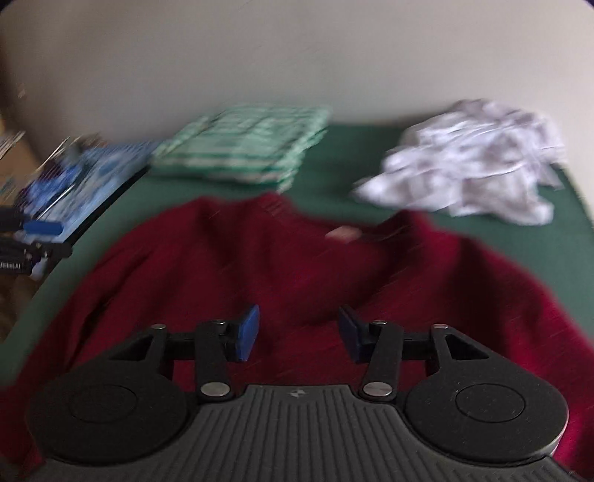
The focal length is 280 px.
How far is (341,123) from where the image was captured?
1.586 feet

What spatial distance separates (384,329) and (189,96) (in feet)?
2.22

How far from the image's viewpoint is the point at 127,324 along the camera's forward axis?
8.57 inches

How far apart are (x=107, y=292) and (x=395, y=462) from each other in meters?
0.31

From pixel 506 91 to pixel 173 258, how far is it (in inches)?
21.45

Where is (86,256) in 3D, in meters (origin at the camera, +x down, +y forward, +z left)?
(0.018, 0.325, 0.324)

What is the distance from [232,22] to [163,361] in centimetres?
56.9

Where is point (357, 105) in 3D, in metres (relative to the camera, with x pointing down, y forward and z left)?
(-0.252, 0.445, -0.104)

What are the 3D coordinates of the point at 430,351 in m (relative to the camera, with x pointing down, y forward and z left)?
(0.035, 0.076, -0.042)

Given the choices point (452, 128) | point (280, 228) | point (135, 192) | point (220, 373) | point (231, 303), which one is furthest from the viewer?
point (135, 192)

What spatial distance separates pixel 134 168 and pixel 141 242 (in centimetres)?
37.4

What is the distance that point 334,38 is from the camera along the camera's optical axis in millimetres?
364

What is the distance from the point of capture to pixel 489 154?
0.31 meters

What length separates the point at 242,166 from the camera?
351mm

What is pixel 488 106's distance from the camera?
0.33 m

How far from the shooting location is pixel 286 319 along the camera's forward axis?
21.2cm

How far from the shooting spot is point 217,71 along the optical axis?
48.6 cm

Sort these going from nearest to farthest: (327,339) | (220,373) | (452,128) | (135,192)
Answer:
(220,373) < (327,339) < (452,128) < (135,192)

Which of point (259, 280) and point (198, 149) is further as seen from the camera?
point (198, 149)

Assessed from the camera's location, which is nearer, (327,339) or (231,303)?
(327,339)

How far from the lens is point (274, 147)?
35.7cm

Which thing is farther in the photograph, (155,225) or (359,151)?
(359,151)

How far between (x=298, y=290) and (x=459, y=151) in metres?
0.29
